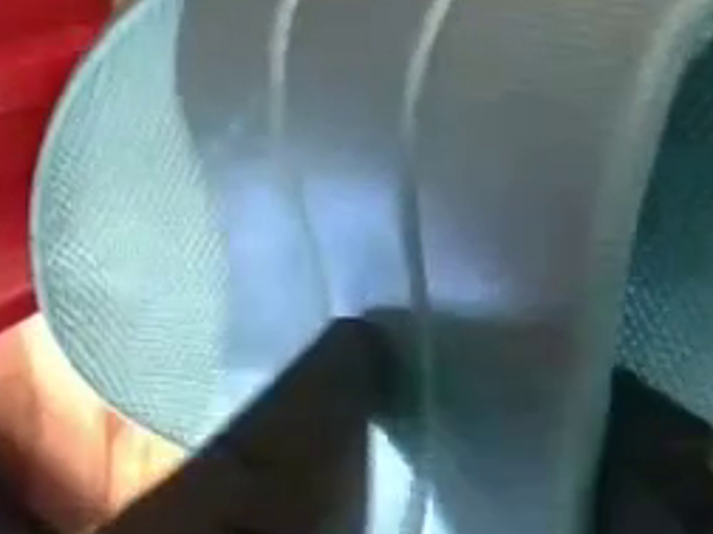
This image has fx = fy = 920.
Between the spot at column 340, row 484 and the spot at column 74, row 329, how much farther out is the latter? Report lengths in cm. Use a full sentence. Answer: The spot at column 74, row 329 is more remote from the camera than the spot at column 340, row 484 by 8.3cm.
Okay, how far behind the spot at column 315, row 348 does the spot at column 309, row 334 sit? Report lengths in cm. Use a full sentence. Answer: Measured from the camera, the spot at column 309, row 334 sits behind the spot at column 315, row 348 by 2.3cm.
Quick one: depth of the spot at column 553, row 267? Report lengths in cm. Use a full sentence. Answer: In camera coordinates, the spot at column 553, row 267 has a depth of 8.2cm.
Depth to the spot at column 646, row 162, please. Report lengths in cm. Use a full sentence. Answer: The spot at column 646, row 162 appears at a camera distance of 7.7cm.
